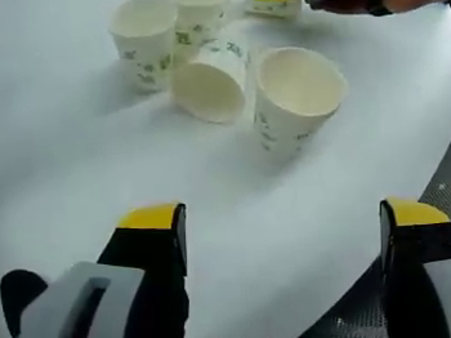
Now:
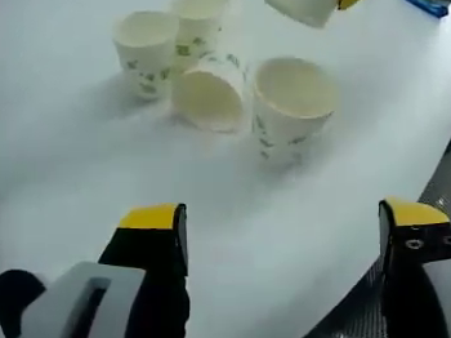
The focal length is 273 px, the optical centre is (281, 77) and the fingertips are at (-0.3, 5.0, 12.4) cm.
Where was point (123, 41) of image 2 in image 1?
[119, 32]
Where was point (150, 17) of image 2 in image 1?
[147, 6]
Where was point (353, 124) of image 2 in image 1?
[356, 117]
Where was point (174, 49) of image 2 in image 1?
[174, 37]
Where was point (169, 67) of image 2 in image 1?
[169, 56]
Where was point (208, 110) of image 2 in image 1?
[209, 102]
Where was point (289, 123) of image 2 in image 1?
[292, 119]
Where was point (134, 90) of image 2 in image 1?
[133, 81]
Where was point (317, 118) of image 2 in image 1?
[321, 115]
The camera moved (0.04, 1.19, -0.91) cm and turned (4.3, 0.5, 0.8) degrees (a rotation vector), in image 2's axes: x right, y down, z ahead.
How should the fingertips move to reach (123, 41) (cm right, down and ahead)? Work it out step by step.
In image 1: (119, 32)
Lens distortion: too large to triangulate
Depth ≈ 23.0 cm
Right of the camera ≈ -15.3 cm
Down from the camera ≈ -3.4 cm
From the fingertips = (right, down, depth) − fingertips = (-15.3, -3.4, 23.0) − (-0.3, 5.0, 12.4) = (-15.0, -8.4, 10.6) cm
Between the fingers? no
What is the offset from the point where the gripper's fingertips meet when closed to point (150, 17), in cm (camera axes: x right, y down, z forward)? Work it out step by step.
In image 1: (147, 6)
Lens distortion: too large to triangulate
Depth ≈ 26.5 cm
Right of the camera ≈ -14.1 cm
Down from the camera ≈ -6.4 cm
From the fingertips = (right, down, depth) − fingertips = (-14.1, -6.4, 26.5) − (-0.3, 5.0, 12.4) = (-13.8, -11.4, 14.1) cm
Between the fingers? no
